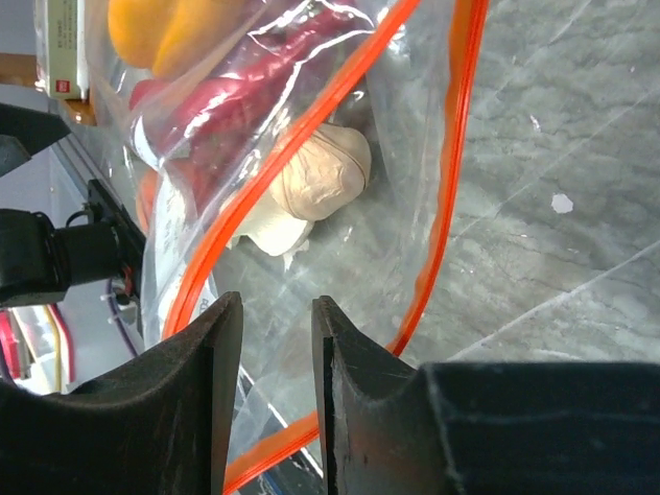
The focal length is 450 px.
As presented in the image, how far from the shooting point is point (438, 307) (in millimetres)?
211

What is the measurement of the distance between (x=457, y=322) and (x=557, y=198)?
0.222 feet

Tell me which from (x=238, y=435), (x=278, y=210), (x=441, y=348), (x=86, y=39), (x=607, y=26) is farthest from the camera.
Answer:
(x=86, y=39)

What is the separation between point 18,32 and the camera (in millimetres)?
497

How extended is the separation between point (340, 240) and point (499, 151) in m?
0.097

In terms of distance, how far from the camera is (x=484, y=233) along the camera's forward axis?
189 mm

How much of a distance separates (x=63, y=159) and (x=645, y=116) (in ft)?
2.207

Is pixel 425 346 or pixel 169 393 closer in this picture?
pixel 169 393

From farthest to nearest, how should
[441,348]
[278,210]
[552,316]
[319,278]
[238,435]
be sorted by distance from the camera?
[238,435]
[319,278]
[278,210]
[441,348]
[552,316]

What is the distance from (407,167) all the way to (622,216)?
86 mm

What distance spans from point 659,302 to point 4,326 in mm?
1561

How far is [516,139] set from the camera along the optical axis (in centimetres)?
17.3

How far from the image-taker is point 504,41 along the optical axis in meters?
0.169

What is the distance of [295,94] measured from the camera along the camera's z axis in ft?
0.623

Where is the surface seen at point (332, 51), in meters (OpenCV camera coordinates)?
(0.001, -0.081, 0.188)

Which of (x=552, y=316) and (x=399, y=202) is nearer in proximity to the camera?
(x=552, y=316)

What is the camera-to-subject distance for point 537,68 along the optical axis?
6.44 inches

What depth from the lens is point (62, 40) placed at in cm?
39.8

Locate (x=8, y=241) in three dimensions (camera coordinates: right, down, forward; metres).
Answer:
(-0.286, -0.005, 0.379)

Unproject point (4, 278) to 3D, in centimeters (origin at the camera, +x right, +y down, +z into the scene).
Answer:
(-28.2, 2.7, 36.8)

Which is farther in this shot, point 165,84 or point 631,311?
point 165,84

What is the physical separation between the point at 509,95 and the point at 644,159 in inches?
1.95

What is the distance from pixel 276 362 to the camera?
0.316 m
